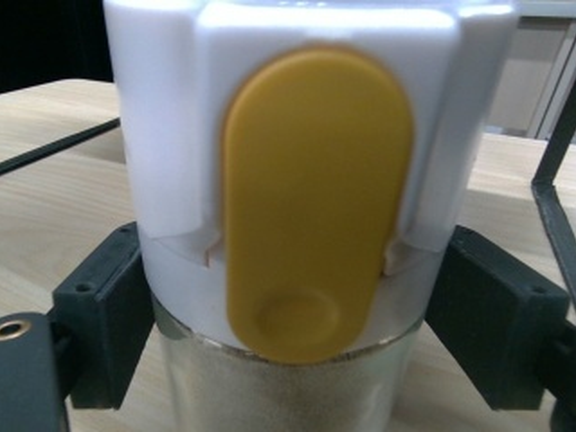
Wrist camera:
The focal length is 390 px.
Q1. Depth-wise, which is further back, the spot at [53, 342] or the spot at [544, 179]?
A1. the spot at [544, 179]

Q2. Is the spot at [324, 308] more in the foreground than the spot at [551, 240]?
A2. yes

Q3. closer one? the spot at [548, 69] / the spot at [11, 143]
A3. the spot at [11, 143]

Q4. What is the depth value of the spot at [555, 348]?
A4. 75 mm

